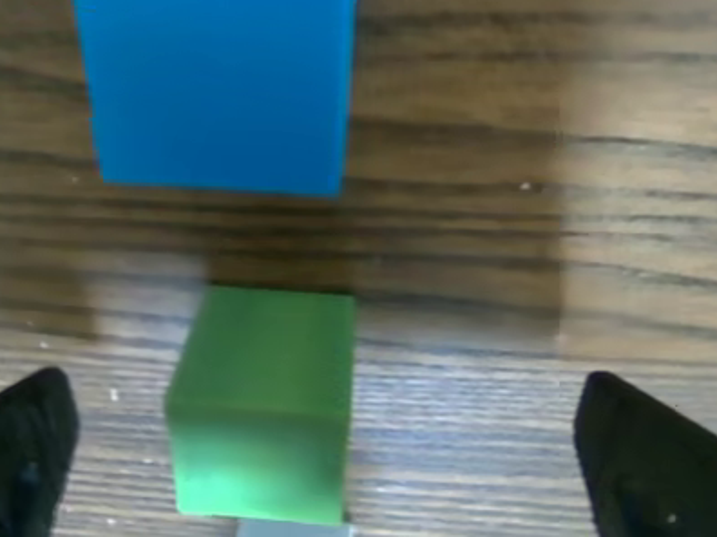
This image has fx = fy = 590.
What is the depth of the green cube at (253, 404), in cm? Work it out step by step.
True size ≈ 2.6 cm
Endpoints: (167, 398), (352, 411)
Size in pixels = √((352 - 167)² + (411 - 398)²) = 185 px
Distance = focal length × true size / size in pixels = 590 × 2.6 / 185 = 8.3 cm
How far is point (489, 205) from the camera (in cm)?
9.4
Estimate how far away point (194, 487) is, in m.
0.090
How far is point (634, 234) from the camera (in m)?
0.095
